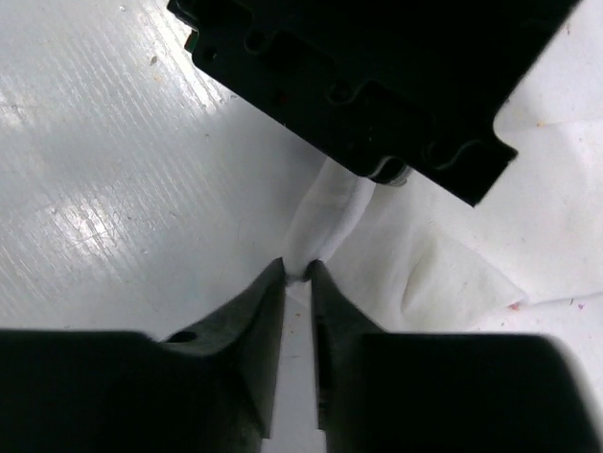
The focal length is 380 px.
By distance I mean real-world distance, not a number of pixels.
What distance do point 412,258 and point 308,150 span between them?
0.068 m

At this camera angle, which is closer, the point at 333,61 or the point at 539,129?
the point at 333,61

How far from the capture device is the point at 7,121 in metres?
0.141

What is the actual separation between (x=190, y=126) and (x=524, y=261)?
171mm

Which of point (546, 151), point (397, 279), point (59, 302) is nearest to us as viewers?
point (59, 302)

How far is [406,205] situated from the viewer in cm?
17.0

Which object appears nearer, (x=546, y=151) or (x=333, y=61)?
(x=333, y=61)

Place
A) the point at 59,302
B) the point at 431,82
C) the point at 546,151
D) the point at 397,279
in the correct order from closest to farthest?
the point at 431,82
the point at 59,302
the point at 397,279
the point at 546,151

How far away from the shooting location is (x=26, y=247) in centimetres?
14.2

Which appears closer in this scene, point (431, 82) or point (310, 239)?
point (431, 82)

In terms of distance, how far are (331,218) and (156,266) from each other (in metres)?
0.072

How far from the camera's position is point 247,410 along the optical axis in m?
0.090

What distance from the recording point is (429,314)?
0.172 metres

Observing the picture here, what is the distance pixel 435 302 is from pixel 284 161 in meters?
0.094

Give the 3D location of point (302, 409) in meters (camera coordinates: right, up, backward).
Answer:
(0.000, -0.079, -0.163)

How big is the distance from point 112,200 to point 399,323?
0.431 feet

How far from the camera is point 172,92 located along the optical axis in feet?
0.501

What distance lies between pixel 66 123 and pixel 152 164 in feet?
0.114

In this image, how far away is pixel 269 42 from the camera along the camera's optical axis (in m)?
0.071

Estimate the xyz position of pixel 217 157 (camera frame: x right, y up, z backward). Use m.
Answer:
(-0.035, 0.028, -0.156)

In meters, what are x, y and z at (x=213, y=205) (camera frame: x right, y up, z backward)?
(-0.036, 0.008, -0.156)

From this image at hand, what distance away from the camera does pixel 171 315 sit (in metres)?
0.152

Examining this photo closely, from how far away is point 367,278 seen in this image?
166 mm
